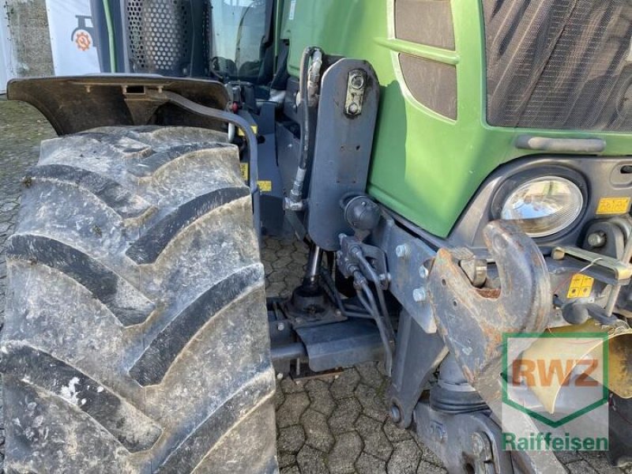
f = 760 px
Query: depth of the hydraulic hose located at 303,126 relative to the round headlight lens located at 543,205, how much more
(A) 0.20 meters
(B) 0.29 meters
Result: (B) 0.29 meters
Query: Estimate how far from the lens the grey paving stone located at 374,438 is.
(A) 1.26 meters
(B) 2.16 meters
(C) 0.74 meters
(D) 3.69 meters
Result: (B) 2.16 meters
Query: what depth is the black front fender at
(A) 1.83 meters
(B) 0.48 meters
(C) 0.94 meters
Result: (A) 1.83 meters
Query: How far back from the lens is the spot at pixel 231,54?
(A) 2.48 meters
(B) 10.61 meters
(C) 6.54 meters
(D) 4.03 meters
Result: (A) 2.48 meters
Query: What's the straight distance from the black front fender located at 111,101 over to the round headlight lens located at 543,205?
(A) 1.03 meters
(B) 3.08 meters
(C) 1.78 meters
(D) 5.33 meters
Result: (A) 1.03 meters
Query: How far do you reckon the spot at pixel 610,198 is from the grey paving stone located at 374,438?
(A) 0.47 meters
(B) 1.00 meters
Result: (B) 1.00 meters
